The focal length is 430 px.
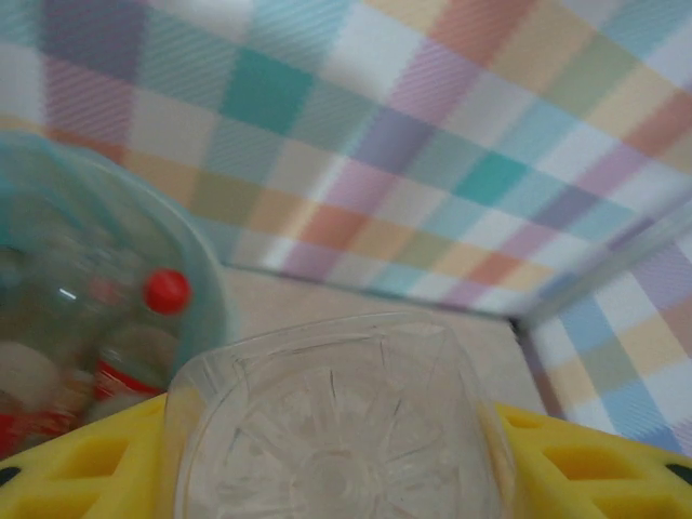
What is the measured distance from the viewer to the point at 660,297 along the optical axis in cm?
76.4

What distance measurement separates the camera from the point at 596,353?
84.5 centimetres

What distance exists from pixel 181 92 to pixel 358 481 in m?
0.489

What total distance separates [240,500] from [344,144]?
1.701 ft

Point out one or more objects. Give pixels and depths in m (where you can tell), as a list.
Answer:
- bottles (109, 367): 0.324 m
- clear bottle (335, 434)

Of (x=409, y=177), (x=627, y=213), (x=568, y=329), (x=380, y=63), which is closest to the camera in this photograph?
(x=380, y=63)

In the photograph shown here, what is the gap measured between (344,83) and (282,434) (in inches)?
18.56

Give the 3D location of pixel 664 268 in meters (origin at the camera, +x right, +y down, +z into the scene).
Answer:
(0.592, 0.014, 0.765)

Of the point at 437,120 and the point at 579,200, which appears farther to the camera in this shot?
the point at 579,200

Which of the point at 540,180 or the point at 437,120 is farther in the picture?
the point at 540,180

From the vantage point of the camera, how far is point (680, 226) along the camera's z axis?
0.735 m

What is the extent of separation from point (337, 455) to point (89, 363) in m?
0.327

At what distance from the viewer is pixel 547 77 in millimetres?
508

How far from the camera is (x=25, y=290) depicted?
1.046ft

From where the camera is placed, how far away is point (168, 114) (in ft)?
1.593

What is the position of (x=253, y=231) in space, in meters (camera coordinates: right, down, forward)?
(-0.133, -0.045, 0.657)

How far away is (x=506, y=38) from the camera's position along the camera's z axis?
18.28 inches

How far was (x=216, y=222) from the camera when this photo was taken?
2.066 feet
